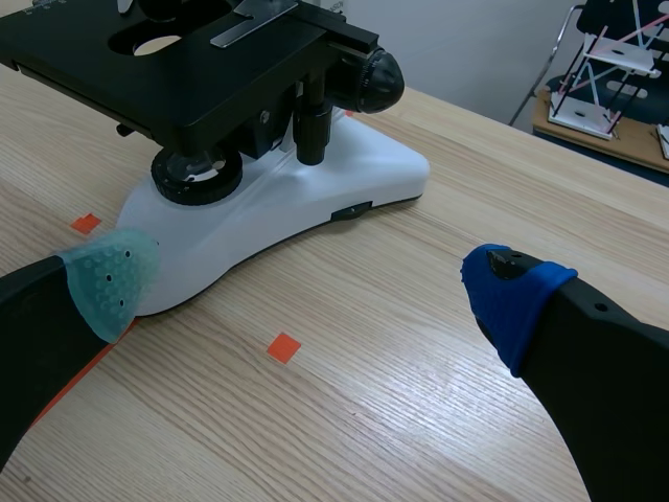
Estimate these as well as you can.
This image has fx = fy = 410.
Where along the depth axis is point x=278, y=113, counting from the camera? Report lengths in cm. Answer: Roughly 30.2 cm from the viewpoint.
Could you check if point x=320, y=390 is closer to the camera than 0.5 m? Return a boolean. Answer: true
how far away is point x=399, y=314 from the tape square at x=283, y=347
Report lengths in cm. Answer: The distance is about 9.6 cm.
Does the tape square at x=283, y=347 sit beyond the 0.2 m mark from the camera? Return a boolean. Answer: true
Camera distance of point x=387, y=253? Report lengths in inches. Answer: Somewhere near 14.5 in.
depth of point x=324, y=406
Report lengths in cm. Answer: Depth: 28.3 cm.
